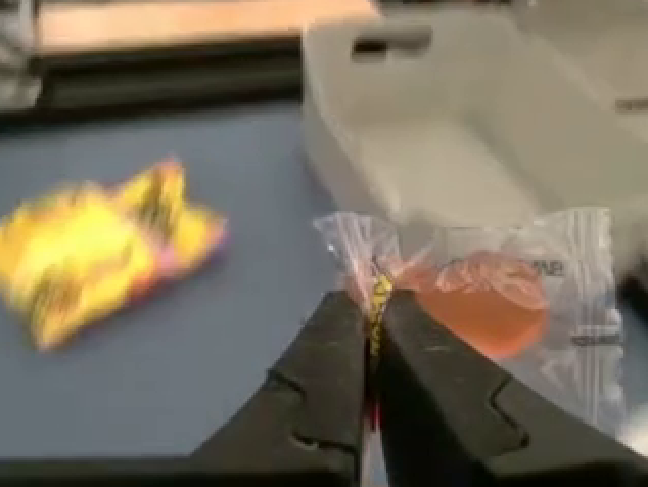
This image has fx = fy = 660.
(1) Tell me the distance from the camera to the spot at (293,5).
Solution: 57.5 cm
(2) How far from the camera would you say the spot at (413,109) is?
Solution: 44.1 cm
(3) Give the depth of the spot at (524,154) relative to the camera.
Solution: 41.2 cm
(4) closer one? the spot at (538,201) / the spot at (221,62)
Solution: The spot at (538,201)
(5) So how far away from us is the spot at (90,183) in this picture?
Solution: 37.4 cm
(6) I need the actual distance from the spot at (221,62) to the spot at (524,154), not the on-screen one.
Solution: 21.6 cm
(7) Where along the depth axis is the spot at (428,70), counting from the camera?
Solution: 42.5 cm
